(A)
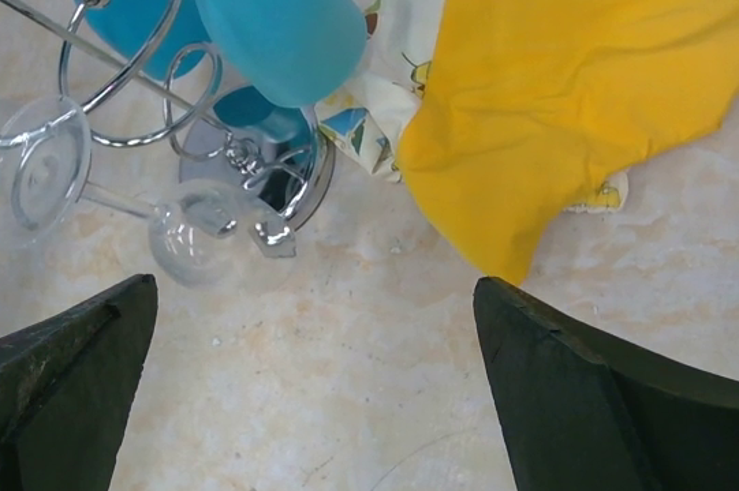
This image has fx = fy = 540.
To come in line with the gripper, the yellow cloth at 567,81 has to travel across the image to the left.
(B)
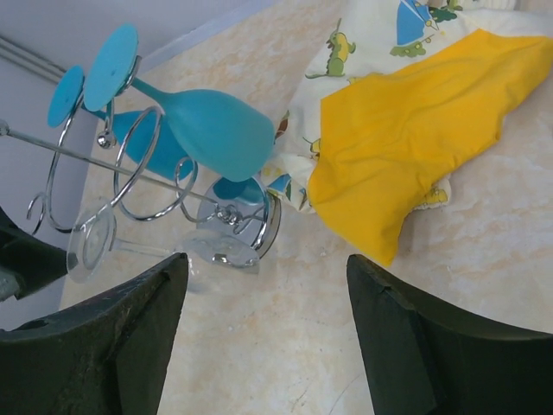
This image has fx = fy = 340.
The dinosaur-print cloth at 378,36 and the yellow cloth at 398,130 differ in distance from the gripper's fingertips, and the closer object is the yellow cloth.
